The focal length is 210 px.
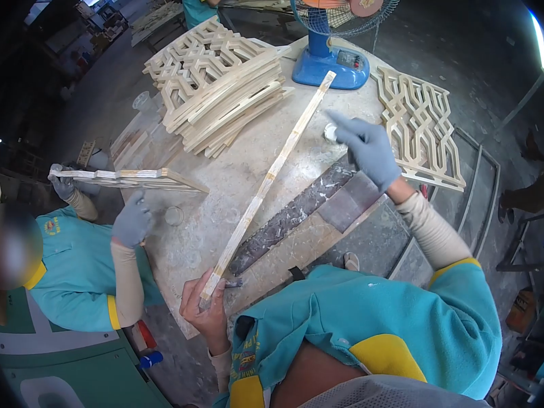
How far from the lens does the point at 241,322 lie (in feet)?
0.909

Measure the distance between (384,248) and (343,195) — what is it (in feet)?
3.114

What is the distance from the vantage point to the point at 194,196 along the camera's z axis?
2.269 ft

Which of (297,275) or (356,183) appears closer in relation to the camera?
(297,275)

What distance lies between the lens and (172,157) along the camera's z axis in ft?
2.448

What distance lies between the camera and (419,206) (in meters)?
0.264

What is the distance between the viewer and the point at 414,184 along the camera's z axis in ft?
4.100

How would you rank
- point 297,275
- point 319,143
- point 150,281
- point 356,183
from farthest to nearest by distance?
point 150,281, point 319,143, point 356,183, point 297,275

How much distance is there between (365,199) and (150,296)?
1.913 metres

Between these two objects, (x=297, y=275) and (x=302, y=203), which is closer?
(x=297, y=275)

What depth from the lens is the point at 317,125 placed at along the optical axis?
64.1cm

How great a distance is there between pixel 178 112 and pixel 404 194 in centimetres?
50.8

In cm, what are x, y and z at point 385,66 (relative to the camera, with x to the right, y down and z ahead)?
(47.1, -58.3, 63.6)

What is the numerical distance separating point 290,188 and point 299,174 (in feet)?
0.158

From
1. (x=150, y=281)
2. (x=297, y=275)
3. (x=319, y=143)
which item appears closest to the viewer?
(x=297, y=275)

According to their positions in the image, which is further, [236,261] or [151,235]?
[151,235]

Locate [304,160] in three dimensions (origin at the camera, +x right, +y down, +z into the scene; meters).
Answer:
(0.098, -0.134, 0.625)

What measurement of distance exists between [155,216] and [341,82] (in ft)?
2.760

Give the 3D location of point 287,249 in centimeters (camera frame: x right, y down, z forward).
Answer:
(4.5, 12.7, 57.7)

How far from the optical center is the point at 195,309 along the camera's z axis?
285 mm

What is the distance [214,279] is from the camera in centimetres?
30.0

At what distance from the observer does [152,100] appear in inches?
28.62

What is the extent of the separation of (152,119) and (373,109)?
0.941 m
